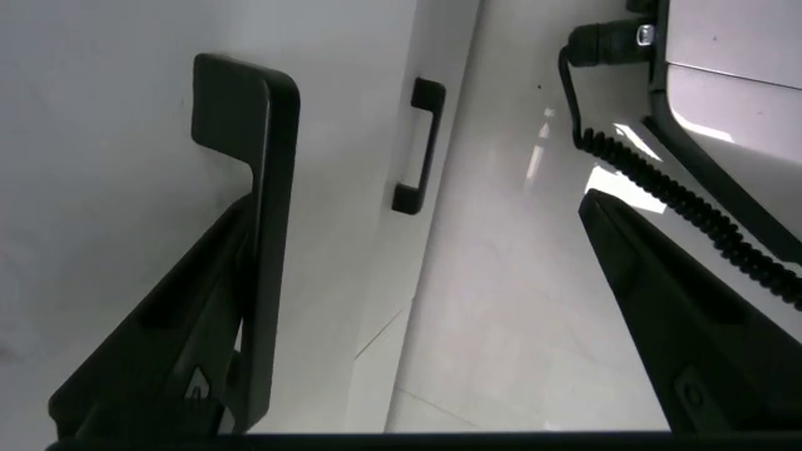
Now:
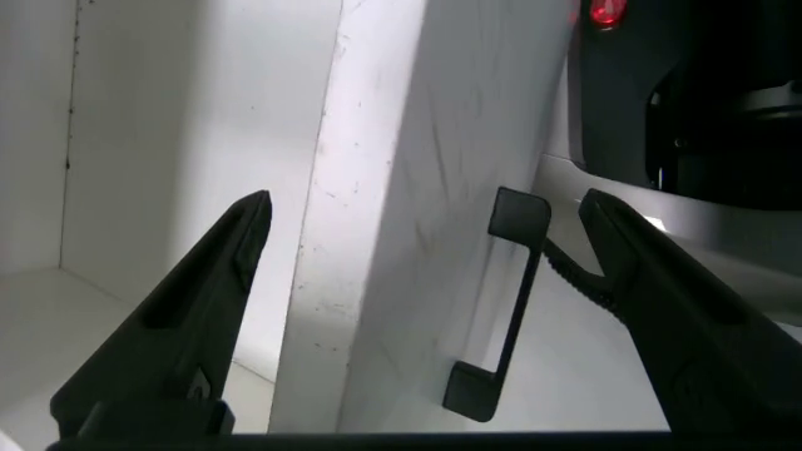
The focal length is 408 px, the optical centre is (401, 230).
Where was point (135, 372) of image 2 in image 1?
on the gripper
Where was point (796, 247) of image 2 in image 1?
out of view
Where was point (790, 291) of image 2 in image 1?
out of view
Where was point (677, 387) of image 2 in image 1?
on the gripper
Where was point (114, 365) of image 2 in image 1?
on the gripper
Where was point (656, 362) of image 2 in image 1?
on the gripper
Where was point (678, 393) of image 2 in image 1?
on the gripper
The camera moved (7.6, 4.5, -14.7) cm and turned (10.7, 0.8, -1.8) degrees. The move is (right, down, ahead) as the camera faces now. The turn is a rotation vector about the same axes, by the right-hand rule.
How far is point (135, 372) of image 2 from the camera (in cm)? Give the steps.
Match in image 1: it moves with the camera, so can't triangulate
Depth ≈ 6.9 cm
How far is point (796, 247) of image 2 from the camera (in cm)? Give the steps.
Match in image 1: out of view, so can't triangulate
Depth ≈ 31.3 cm
